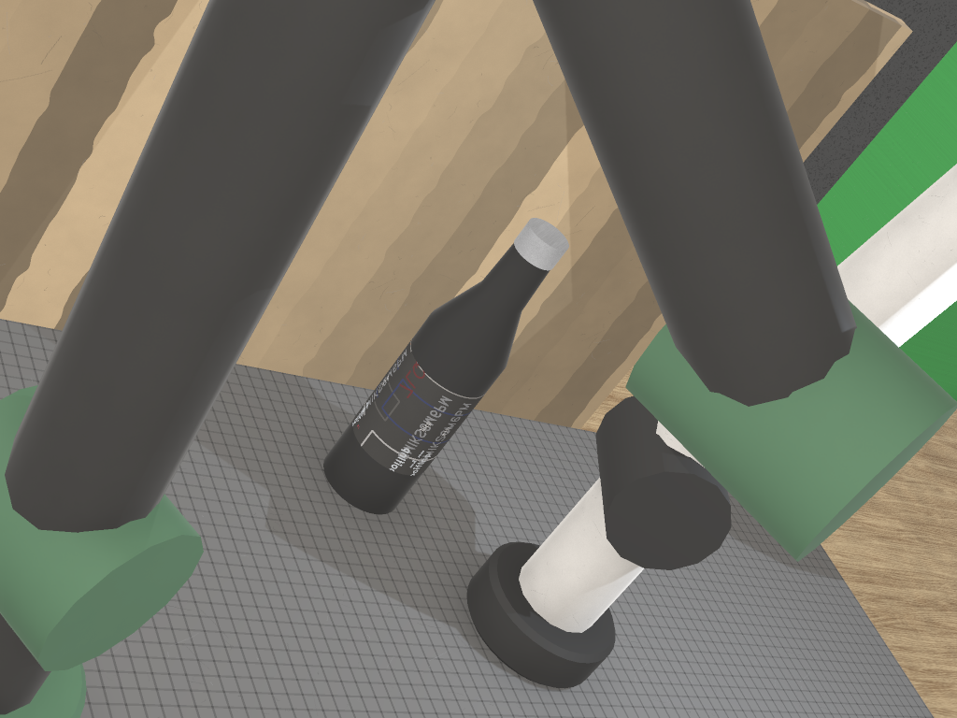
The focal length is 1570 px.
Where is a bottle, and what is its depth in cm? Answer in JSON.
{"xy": [439, 378], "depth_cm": 100.0}
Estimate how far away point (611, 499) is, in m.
0.95
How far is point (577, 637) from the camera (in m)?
1.03
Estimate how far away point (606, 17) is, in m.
0.49
